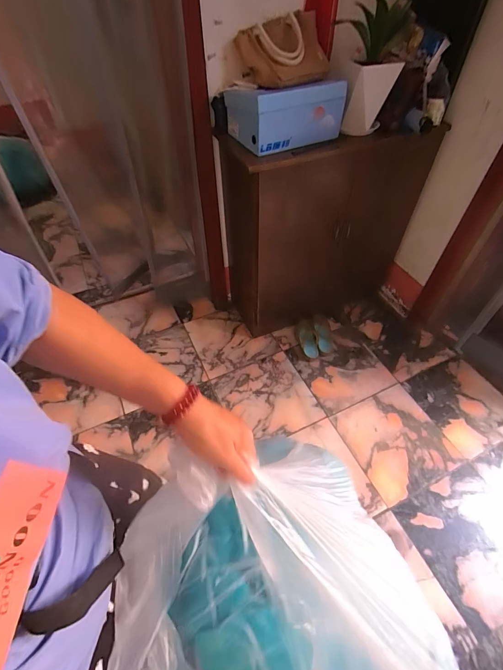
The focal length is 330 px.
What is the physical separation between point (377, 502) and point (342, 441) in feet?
0.814

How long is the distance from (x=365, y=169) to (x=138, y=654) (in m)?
1.403

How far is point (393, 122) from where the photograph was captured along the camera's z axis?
1.155 meters

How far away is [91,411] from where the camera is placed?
147.4 centimetres

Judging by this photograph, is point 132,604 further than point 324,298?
No

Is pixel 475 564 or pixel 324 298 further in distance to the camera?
pixel 324 298

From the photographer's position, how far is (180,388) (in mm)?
347

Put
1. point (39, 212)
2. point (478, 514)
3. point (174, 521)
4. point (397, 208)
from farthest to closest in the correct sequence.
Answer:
1. point (39, 212)
2. point (397, 208)
3. point (478, 514)
4. point (174, 521)

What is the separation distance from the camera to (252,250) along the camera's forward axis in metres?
1.499

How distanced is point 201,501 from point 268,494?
3.39 inches

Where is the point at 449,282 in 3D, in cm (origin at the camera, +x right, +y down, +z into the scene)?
(94.6, -25.4, 154.7)

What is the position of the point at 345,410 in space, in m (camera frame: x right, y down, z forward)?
(0.415, 0.332, 1.433)

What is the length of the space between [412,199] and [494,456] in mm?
1112

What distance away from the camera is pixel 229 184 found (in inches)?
51.24

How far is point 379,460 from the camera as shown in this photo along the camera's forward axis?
1300 millimetres

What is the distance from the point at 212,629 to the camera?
2.001 ft

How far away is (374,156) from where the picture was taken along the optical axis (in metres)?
1.178

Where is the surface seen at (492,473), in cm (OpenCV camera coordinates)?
(94.7, 54.3, 128.0)

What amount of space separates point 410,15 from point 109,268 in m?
1.850

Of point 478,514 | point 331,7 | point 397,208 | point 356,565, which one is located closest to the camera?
point 356,565

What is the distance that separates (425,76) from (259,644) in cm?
167.1

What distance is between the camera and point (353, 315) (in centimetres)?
180.1

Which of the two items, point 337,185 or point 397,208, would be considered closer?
point 337,185
